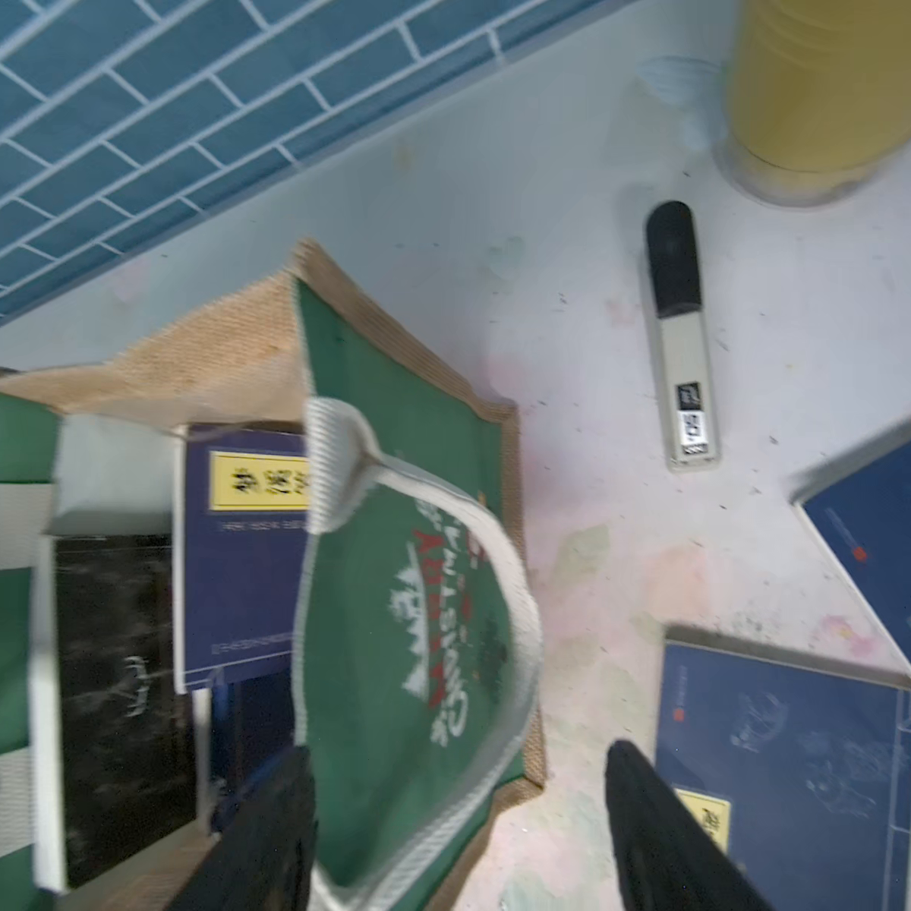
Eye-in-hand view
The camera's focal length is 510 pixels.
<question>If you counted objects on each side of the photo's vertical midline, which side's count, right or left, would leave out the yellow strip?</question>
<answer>right</answer>
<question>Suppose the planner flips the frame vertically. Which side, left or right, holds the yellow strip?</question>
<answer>left</answer>
